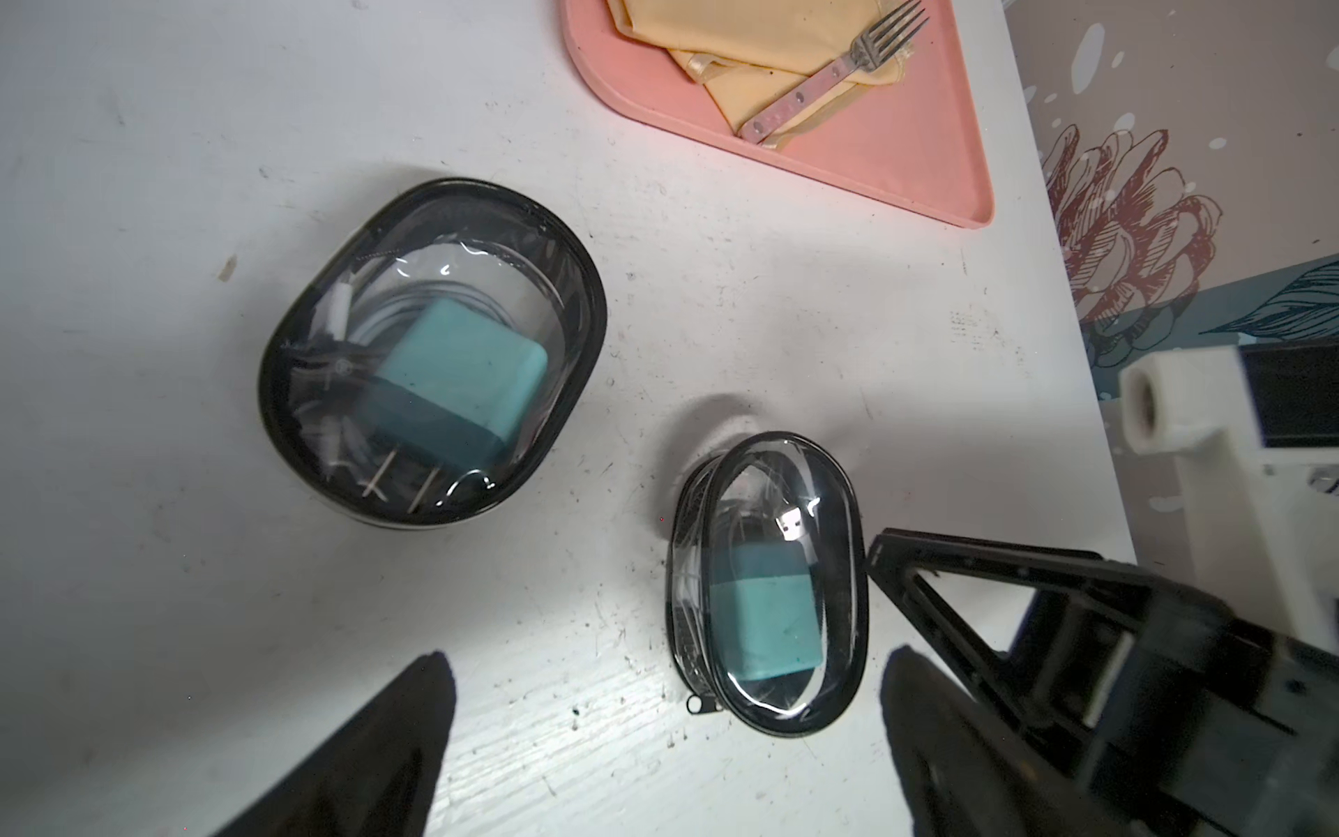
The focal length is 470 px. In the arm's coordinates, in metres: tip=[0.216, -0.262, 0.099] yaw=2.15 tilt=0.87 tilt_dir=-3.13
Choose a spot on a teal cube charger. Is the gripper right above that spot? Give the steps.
Teal cube charger: pixel (457, 379)
Spot straight below the gripper: (532, 612)
Gap right in the image ≈ -0.037 m
Gap up in the image ≈ 0.066 m
Image right, in the arm's axes = (cos(yaw), sin(yaw)) = (cos(2.15), sin(2.15)) = (-0.547, 0.837)
Image up, in the arm's axes = (-sin(yaw), cos(yaw)) = (-0.837, -0.547)
Move = gap right × image right + gap up × image up = -0.037 × (-0.547, 0.837) + 0.066 × (-0.837, -0.547) = (-0.035, -0.067) m
New position = tip + move = (0.216, -0.262) + (-0.035, -0.067) = (0.181, -0.329) m
Length of the move = √((-0.035)² + (-0.067)²) = 0.076 m
Lined up (within 0.02 m)? 0.076 ≥ 0.02, so no
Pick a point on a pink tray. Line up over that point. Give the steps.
Pink tray: pixel (899, 149)
Spot straight below the gripper: (532, 612)
Gap right in the image ≈ 0.255 m
Gap up in the image ≈ 0.287 m
Image right, in the arm's axes = (cos(yaw), sin(yaw)) = (cos(2.15), sin(2.15)) = (-0.547, 0.837)
Image up, in the arm's axes = (-sin(yaw), cos(yaw)) = (-0.837, -0.547)
Move = gap right × image right + gap up × image up = 0.255 × (-0.547, 0.837) + 0.287 × (-0.837, -0.547) = (-0.380, 0.056) m
New position = tip + move = (0.216, -0.262) + (-0.380, 0.056) = (-0.164, -0.206) m
Length of the move = √((-0.380)² + 0.056²) = 0.384 m
Already lined up (within 0.02 m)? 0.384 ≥ 0.02, so no
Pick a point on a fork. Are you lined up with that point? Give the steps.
Fork: pixel (876, 44)
Spot straight below the gripper: (532, 612)
Gap right in the image ≈ 0.218 m
Gap up in the image ≈ 0.345 m
Image right, in the arm's axes = (cos(yaw), sin(yaw)) = (cos(2.15), sin(2.15)) = (-0.547, 0.837)
Image up, in the arm's axes = (-sin(yaw), cos(yaw)) = (-0.837, -0.547)
Move = gap right × image right + gap up × image up = 0.218 × (-0.547, 0.837) + 0.345 × (-0.837, -0.547) = (-0.408, -0.006) m
New position = tip + move = (0.216, -0.262) + (-0.408, -0.006) = (-0.192, -0.268) m
Length of the move = √((-0.408)² + (-0.006)²) = 0.408 m
Lined up (within 0.02 m)? 0.408 ≥ 0.02, so no
